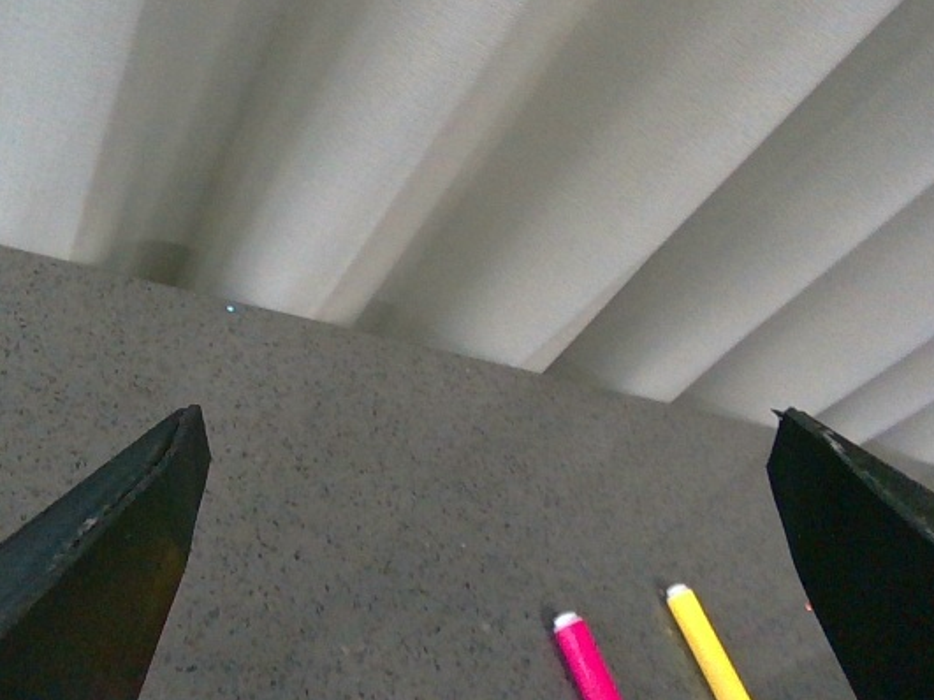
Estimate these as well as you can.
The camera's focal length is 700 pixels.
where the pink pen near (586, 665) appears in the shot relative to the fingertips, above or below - below
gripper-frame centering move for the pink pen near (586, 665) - 3 inches right, 10 inches down
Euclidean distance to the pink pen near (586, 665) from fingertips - 11 inches
